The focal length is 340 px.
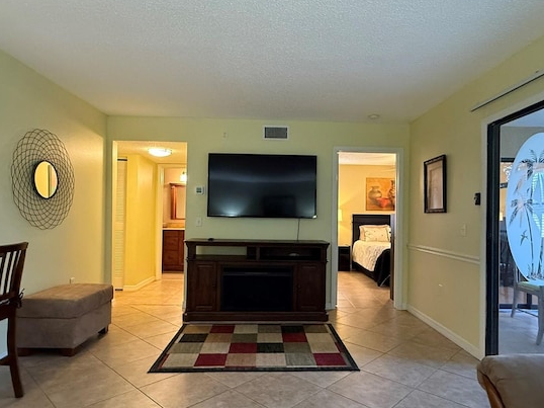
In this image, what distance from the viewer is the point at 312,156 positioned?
14.5 ft

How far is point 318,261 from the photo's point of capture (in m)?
3.95

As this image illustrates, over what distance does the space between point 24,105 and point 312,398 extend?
332 centimetres

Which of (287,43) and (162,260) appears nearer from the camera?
(287,43)

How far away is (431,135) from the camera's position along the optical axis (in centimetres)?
393

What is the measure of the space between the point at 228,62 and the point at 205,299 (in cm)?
253

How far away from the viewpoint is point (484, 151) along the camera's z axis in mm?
2879

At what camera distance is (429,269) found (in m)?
3.88

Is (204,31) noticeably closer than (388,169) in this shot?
Yes

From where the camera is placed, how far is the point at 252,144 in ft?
14.8

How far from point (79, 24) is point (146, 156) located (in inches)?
139

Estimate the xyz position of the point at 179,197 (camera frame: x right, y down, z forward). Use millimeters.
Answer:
(-2158, -137, 8023)

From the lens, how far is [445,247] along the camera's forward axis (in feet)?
11.5

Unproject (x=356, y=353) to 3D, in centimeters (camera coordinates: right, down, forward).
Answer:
(76, 134, 295)

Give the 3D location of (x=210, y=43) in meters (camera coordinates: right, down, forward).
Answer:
(-0.45, -1.19, 2.55)

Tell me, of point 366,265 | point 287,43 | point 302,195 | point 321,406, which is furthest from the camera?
point 366,265

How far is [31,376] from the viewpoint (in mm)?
2514

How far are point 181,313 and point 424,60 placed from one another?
3.73m

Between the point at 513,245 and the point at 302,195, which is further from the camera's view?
the point at 302,195

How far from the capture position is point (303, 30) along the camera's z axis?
2335 millimetres

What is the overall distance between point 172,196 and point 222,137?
12.7 ft

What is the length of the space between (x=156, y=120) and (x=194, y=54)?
2015 mm

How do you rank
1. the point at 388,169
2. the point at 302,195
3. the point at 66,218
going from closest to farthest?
the point at 66,218, the point at 302,195, the point at 388,169
